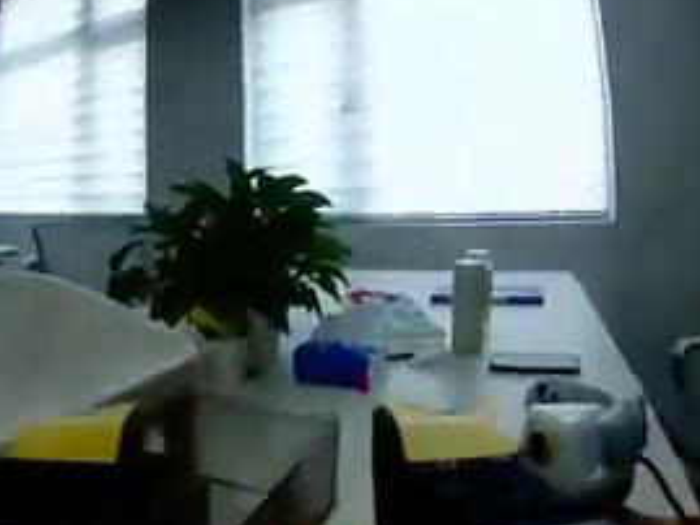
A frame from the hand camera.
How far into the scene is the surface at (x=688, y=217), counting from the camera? It's about 1.96m away.
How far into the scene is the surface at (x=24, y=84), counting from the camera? It's about 3.05m away.
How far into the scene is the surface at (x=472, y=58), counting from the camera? It's about 2.21m away.
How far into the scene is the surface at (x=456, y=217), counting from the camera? It's about 2.34m away.
